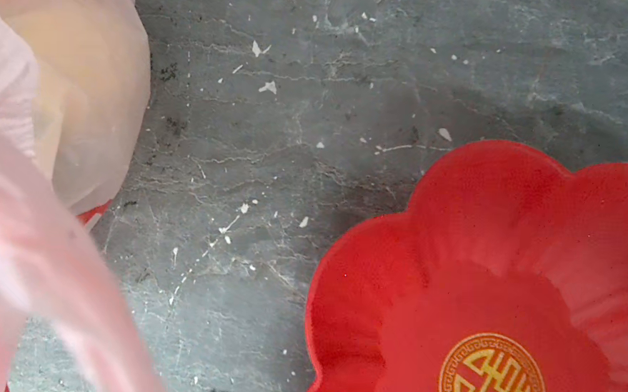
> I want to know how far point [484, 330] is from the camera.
32.6 cm
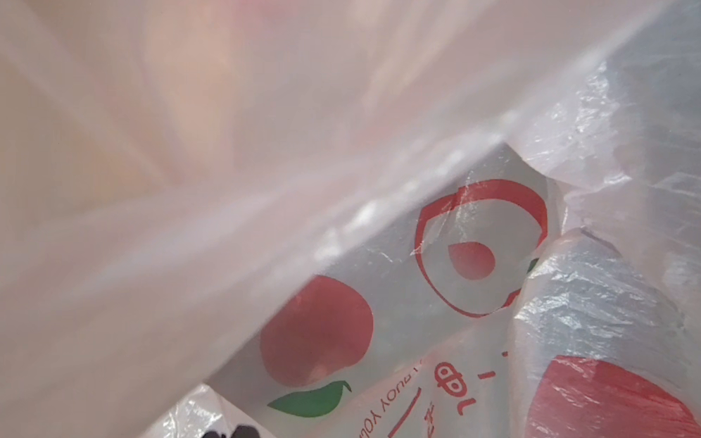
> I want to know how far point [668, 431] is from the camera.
19.1 cm
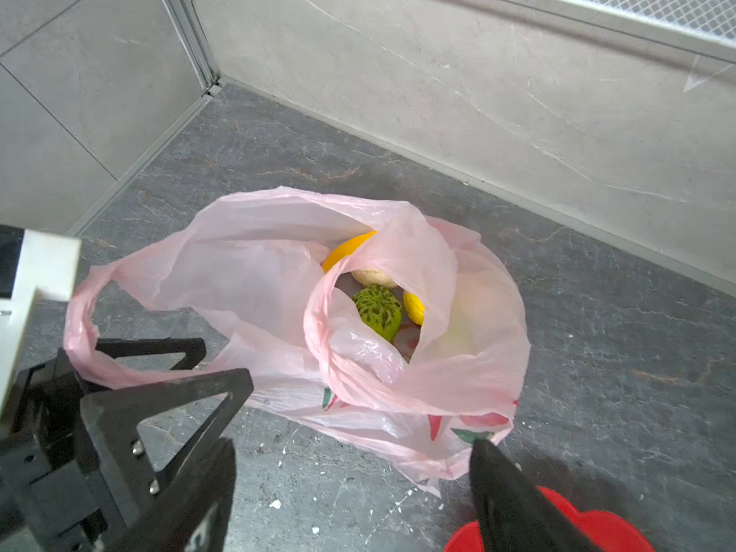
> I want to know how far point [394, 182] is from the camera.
52.9 cm
